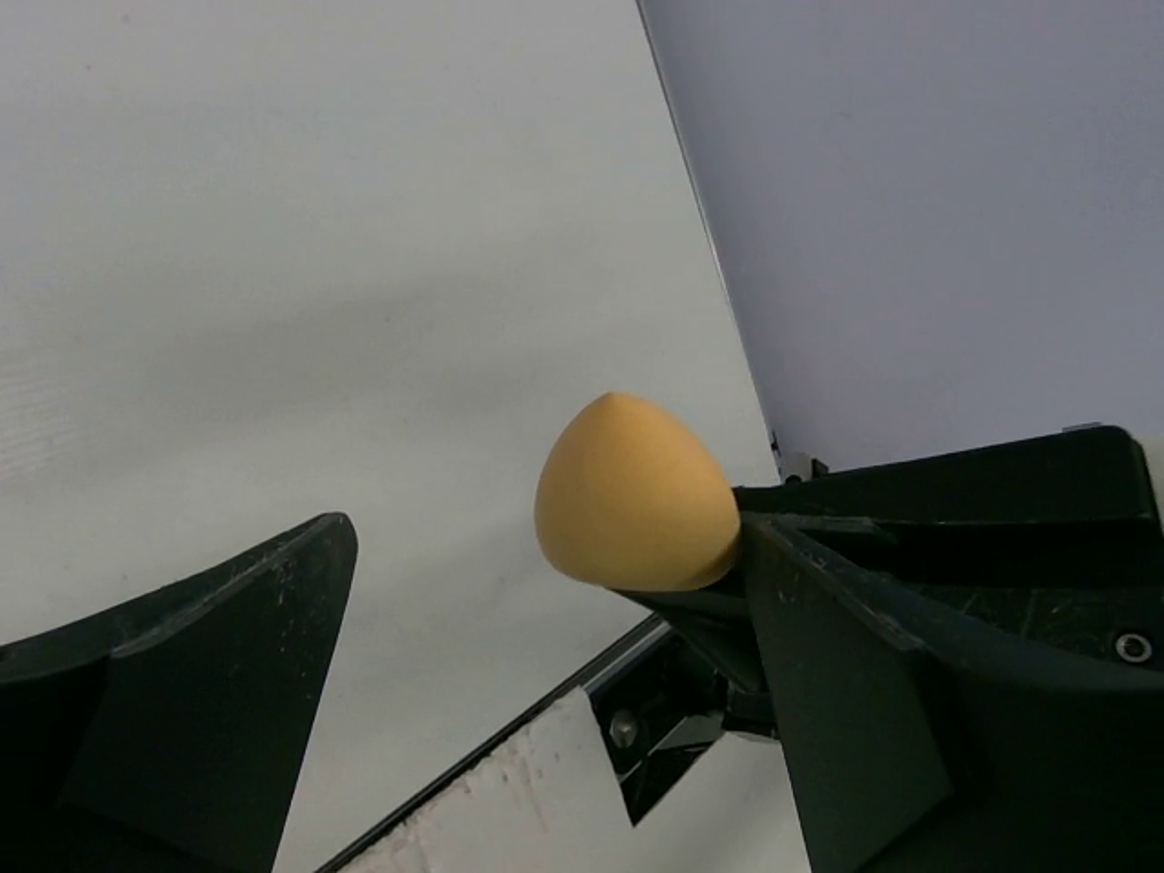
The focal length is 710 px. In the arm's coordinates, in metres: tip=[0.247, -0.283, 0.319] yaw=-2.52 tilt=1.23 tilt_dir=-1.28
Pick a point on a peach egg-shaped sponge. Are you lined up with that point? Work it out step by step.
Peach egg-shaped sponge: at (637, 513)
Where the gripper would land if lowered straight down: (548, 528)
Offset right in the image ≈ -0.004 m
Offset up in the image ≈ 0.000 m
Image right, in the arm's axes = (cos(yaw), sin(yaw)) = (cos(-2.52), sin(-2.52)) = (-0.813, -0.582)
Image up, in the arm's axes = (-sin(yaw), cos(yaw)) = (0.582, -0.813)
Move = offset right · image right + offset up · image up = -0.004 · (-0.813, -0.582) + 0.000 · (0.582, -0.813) = (0.003, 0.002) m
Goal = tip + move = (0.247, -0.283) + (0.003, 0.002) = (0.250, -0.281) m
Distance to move = √(0.003² + 0.002²) = 0.004 m
Lined up (within 0.02 m)? 0.004 < 0.02, so yes
